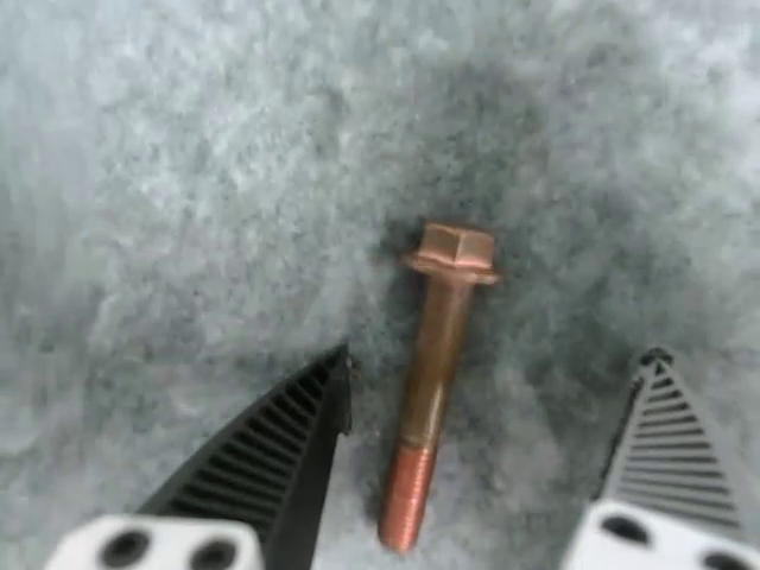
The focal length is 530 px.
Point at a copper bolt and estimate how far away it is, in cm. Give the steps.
Pixel: (435, 381)
Endpoints: (429, 490), (455, 225)
Size in the image = sqrt((455 - 429)**2 + (490 - 225)**2) = 266 px
Real size ~ 6.2 cm
Depth = focal length * real size / size in the image = 530 * 6.2 / 266 = 12.4 cm
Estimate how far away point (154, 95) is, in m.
0.117
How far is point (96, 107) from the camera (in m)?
0.118
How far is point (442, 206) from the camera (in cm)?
11.7
